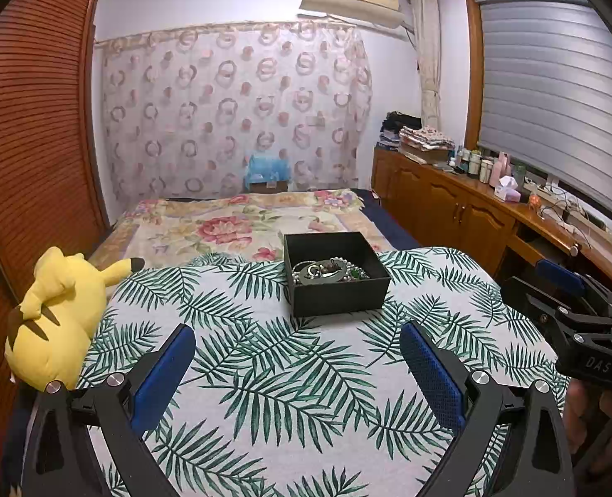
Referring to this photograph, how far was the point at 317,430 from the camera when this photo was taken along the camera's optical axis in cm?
19.8

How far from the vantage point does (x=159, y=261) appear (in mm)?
867

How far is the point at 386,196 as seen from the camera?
212.8 centimetres

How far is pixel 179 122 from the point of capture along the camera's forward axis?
1.669 metres

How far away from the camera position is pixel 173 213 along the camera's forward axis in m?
1.242

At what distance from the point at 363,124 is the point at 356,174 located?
464 millimetres

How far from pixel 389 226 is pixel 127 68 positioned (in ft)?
7.459

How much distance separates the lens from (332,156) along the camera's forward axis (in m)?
2.123

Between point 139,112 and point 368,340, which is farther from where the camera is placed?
point 139,112

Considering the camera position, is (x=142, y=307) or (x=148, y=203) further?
(x=148, y=203)

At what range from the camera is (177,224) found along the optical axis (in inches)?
45.67

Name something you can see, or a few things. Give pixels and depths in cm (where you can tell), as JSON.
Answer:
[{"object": "black open box", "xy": [336, 290], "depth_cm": 31.1}, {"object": "palm-leaf cloth", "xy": [282, 386], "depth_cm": 24.1}, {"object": "floral bedspread", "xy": [236, 228], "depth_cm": 115.1}, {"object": "yellow plush toy", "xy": [55, 319]}]

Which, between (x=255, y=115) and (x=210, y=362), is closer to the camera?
(x=210, y=362)

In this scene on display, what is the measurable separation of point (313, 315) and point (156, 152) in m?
2.058

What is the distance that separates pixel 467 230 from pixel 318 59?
1.708 meters

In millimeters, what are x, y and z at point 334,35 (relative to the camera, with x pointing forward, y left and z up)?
(1579, -250, 1781)

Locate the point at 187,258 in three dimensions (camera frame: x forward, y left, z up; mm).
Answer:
(906, 452, -38)

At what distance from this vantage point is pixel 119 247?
0.860m
